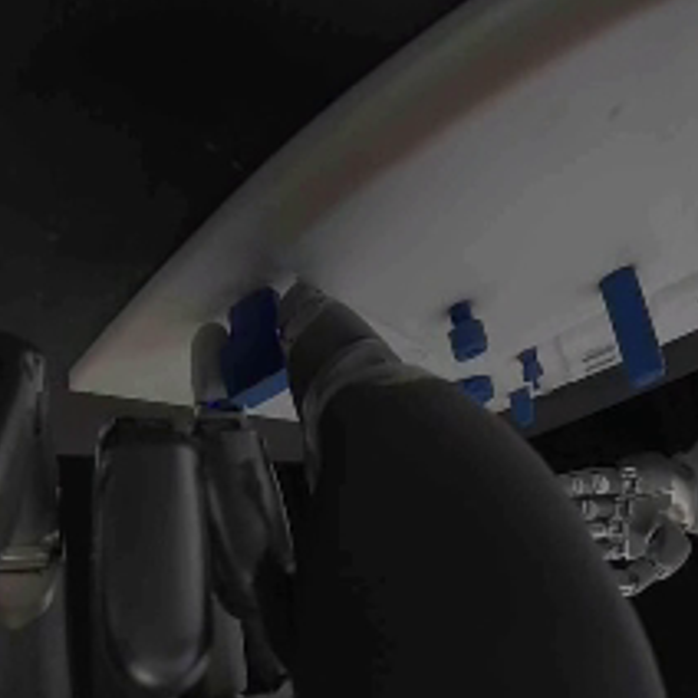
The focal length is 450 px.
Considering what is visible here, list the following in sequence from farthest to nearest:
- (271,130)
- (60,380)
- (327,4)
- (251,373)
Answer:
1. (60,380)
2. (251,373)
3. (271,130)
4. (327,4)

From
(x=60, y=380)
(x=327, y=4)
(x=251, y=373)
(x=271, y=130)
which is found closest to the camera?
(x=327, y=4)

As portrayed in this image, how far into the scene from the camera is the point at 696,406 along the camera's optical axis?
3.576 feet

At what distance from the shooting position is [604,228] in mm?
141

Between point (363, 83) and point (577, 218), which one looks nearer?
point (363, 83)

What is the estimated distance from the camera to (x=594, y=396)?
0.565 meters

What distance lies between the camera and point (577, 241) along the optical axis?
0.145m

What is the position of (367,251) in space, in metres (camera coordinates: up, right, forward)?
(0.021, 0.005, 0.122)

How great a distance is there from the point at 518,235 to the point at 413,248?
0.036 metres

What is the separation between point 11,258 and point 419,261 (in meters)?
0.121

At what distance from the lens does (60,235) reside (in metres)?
0.108

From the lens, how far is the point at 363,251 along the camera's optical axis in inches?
4.77

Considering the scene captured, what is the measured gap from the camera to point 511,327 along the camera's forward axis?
0.209 metres

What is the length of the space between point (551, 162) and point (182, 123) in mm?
91

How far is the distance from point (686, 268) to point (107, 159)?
10.92 inches

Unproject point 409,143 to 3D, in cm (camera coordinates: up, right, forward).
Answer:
(3.6, 1.4, 9.5)

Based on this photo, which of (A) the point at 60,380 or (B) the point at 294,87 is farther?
(A) the point at 60,380

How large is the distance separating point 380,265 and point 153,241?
0.067 m

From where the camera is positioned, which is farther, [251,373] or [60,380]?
[60,380]

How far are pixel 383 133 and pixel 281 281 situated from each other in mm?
52

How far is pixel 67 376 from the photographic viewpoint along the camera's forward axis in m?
0.169

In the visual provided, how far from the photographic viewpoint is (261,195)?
0.116 metres

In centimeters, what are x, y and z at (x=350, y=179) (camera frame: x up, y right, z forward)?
(3.2, 0.1, 10.3)
